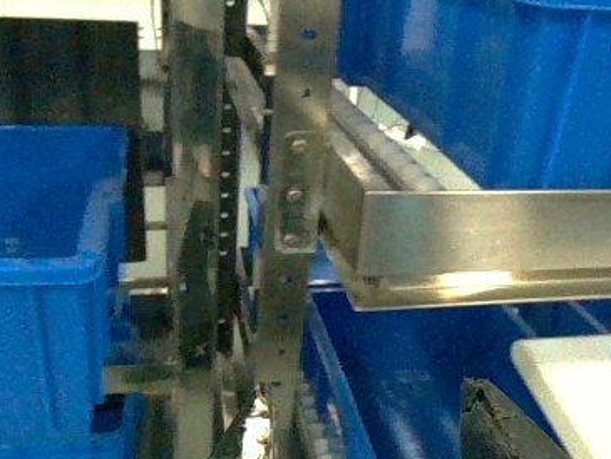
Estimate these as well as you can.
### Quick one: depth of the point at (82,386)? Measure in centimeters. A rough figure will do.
51 cm

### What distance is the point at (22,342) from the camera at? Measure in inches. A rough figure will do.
19 in

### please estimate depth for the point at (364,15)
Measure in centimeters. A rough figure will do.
88 cm

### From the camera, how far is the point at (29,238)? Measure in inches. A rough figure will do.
30 in

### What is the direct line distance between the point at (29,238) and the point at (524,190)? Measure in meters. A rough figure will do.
0.53 m

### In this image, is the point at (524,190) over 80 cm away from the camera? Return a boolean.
false

